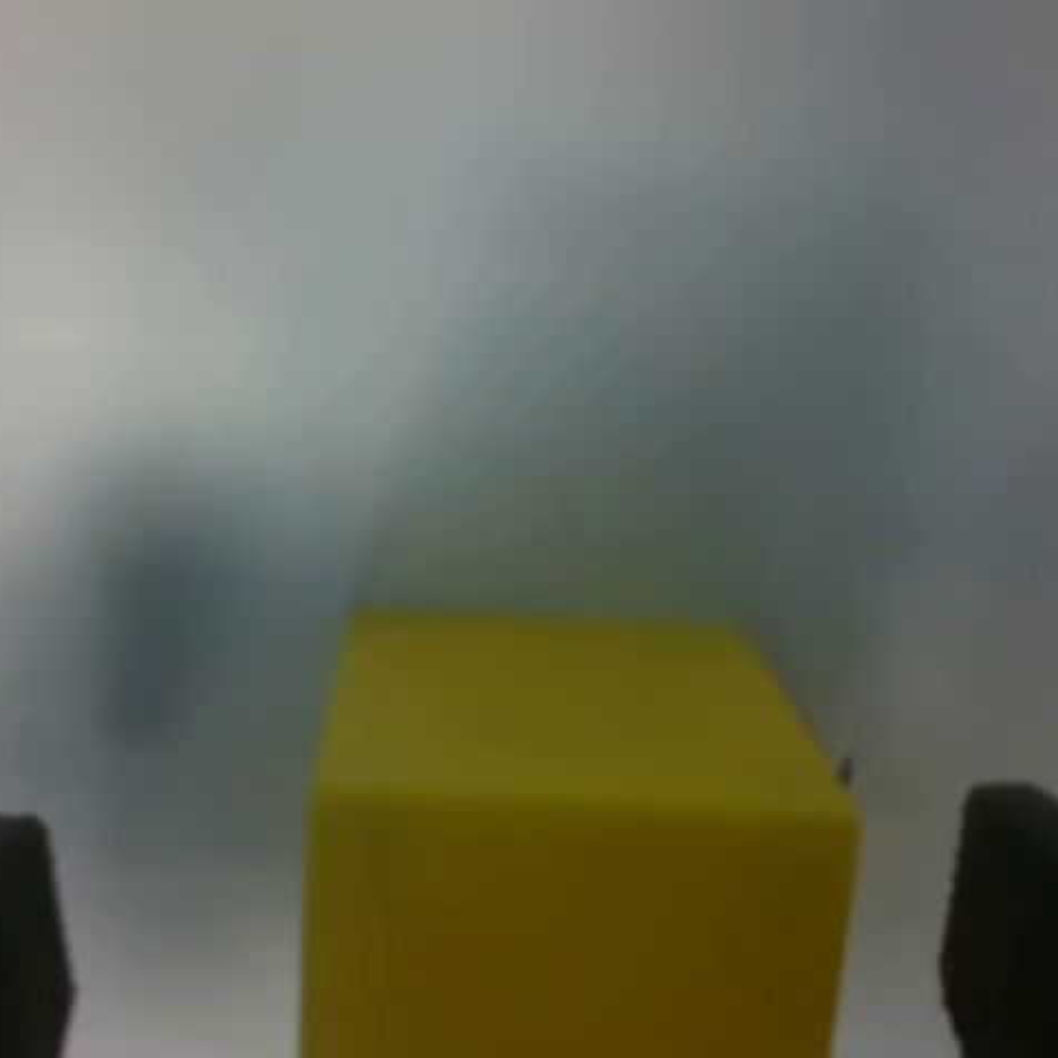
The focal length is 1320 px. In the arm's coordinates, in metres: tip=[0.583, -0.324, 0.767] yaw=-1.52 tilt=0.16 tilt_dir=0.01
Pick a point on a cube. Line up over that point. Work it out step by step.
Cube: pixel (576, 847)
Spot straight below the gripper: (490, 878)
Gap right in the picture ≈ 0.005 m
Gap up in the picture ≈ 0.015 m
Picture right, in the arm's axes = (cos(yaw), sin(yaw)) = (cos(-1.52), sin(-1.52)) = (0.051, -0.999)
Picture up, in the arm's axes = (-sin(yaw), cos(yaw)) = (0.999, 0.051)
Move = gap right · picture right + gap up · picture up = 0.005 · (0.051, -0.999) + 0.015 · (0.999, 0.051) = (0.015, -0.004) m
Goal = tip + move = (0.583, -0.324) + (0.015, -0.004) = (0.598, -0.328) m
Distance to move = √(0.015² + (-0.004)²) = 0.016 m
Lined up before the move (within 0.02 m)? 0.016 < 0.02, so yes
